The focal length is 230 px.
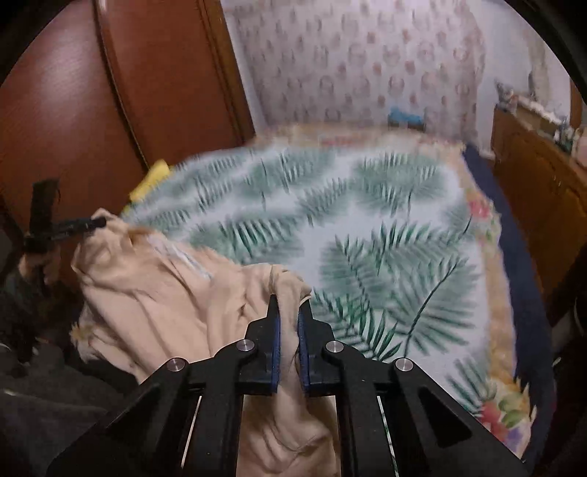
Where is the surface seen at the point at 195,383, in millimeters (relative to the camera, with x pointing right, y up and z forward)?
(-31, -48, 62)

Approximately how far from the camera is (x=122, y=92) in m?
0.628

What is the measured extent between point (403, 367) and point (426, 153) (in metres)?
1.250

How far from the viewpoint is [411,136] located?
114.1 cm

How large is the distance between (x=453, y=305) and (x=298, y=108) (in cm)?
234.5

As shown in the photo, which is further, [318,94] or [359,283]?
[318,94]

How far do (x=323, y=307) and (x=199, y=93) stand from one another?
136.0 cm

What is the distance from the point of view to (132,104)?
704mm

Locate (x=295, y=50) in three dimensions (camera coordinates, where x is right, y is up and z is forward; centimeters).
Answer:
(7.4, 181.7, 155.1)

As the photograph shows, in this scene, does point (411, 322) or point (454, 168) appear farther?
point (454, 168)

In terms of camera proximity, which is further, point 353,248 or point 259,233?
point 259,233

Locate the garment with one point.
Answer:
(176,293)

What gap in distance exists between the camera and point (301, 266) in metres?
0.241

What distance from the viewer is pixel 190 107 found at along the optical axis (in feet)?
3.306

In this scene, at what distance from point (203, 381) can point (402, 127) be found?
2020 millimetres

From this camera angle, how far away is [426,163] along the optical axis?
352 millimetres

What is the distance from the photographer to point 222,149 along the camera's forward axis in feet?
4.322

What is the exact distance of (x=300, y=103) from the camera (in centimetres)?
196.1
